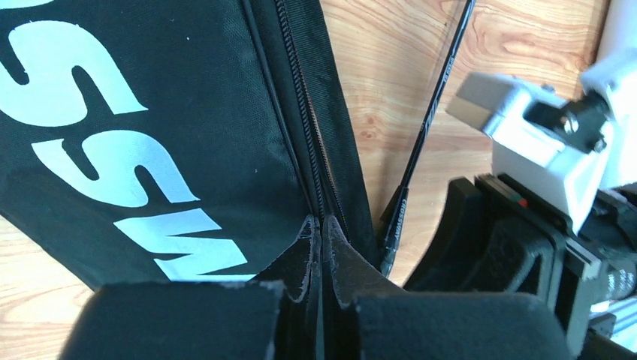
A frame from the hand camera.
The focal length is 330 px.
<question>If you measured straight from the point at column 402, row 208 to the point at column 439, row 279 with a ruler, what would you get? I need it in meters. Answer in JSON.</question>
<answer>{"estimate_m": 0.085}</answer>
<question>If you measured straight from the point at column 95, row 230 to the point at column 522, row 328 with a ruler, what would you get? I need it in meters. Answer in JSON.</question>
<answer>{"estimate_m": 0.205}</answer>
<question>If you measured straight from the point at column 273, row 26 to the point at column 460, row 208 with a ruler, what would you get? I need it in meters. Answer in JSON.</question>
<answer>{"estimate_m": 0.144}</answer>
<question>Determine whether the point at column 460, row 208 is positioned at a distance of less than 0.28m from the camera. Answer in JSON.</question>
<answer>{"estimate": true}</answer>
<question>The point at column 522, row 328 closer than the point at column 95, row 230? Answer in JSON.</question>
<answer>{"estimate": true}</answer>
